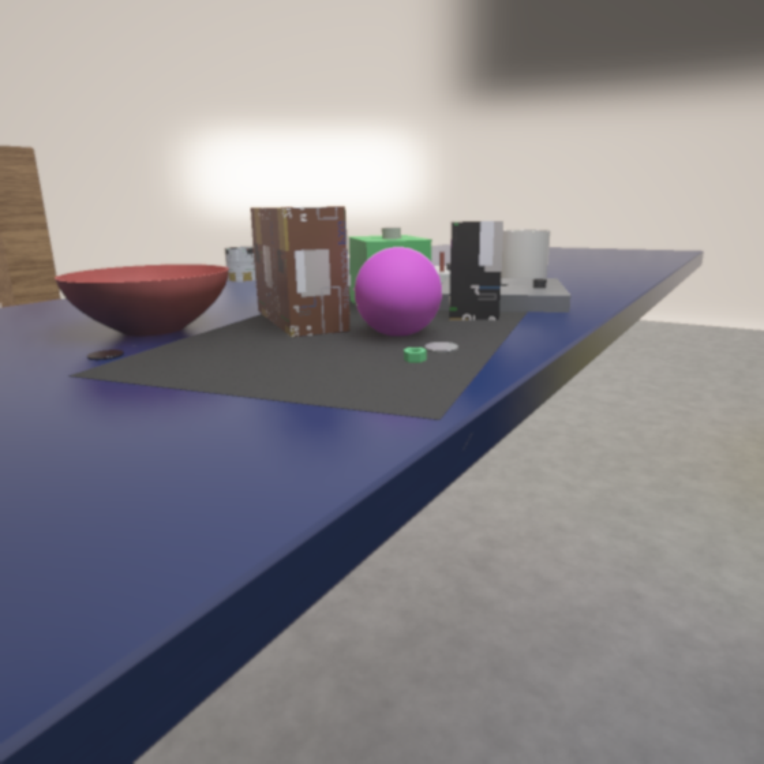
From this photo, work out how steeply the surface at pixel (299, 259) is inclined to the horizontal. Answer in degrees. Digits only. 90
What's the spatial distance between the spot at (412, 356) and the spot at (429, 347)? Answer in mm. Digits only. 36
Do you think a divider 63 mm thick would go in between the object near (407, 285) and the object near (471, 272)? No.
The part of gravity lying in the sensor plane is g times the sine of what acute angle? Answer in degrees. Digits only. 73
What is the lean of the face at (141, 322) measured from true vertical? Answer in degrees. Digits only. 50
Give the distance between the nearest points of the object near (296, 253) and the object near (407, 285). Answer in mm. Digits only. 9
